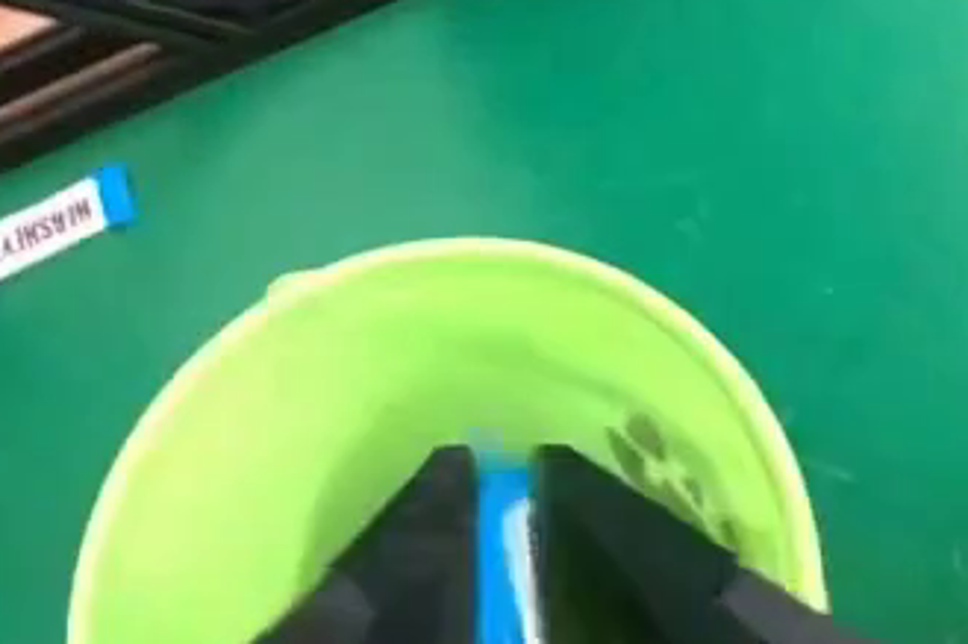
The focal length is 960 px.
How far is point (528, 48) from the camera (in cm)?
41.0
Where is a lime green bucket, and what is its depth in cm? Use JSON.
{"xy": [404, 351], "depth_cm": 24.5}
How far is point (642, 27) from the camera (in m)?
0.397
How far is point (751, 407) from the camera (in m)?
0.177
